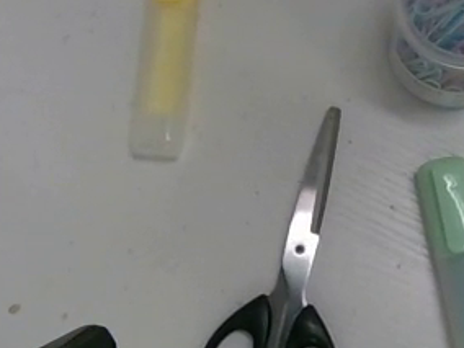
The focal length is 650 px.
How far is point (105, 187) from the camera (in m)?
0.309
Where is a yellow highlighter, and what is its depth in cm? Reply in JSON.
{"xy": [164, 77], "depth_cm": 30.4}
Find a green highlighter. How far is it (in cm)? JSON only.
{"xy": [448, 200], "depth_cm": 28.7}
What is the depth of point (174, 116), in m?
0.304
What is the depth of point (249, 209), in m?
0.305
